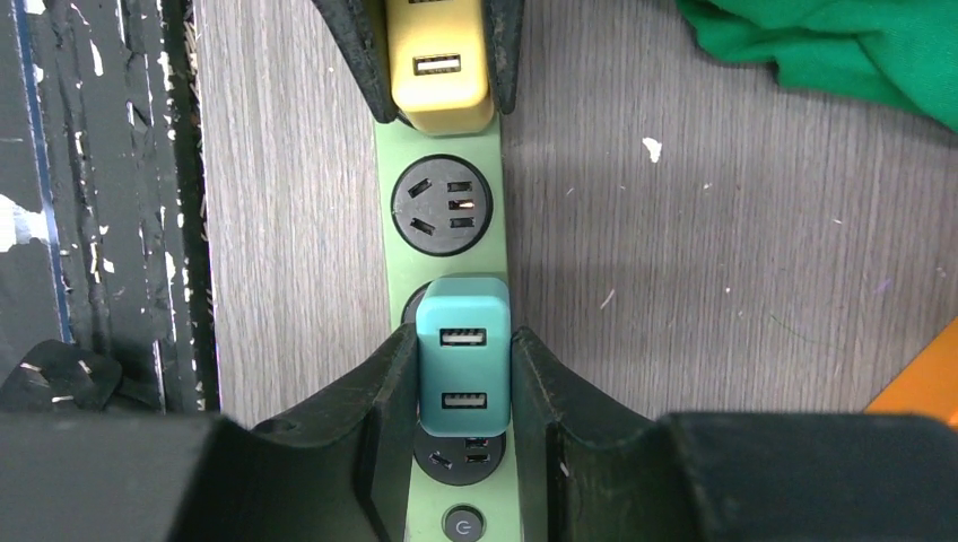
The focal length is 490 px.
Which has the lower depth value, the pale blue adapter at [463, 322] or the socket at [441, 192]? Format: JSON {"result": "pale blue adapter"}
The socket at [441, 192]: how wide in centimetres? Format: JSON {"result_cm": 3.5}
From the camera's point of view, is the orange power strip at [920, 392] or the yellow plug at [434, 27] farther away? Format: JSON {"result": "orange power strip"}
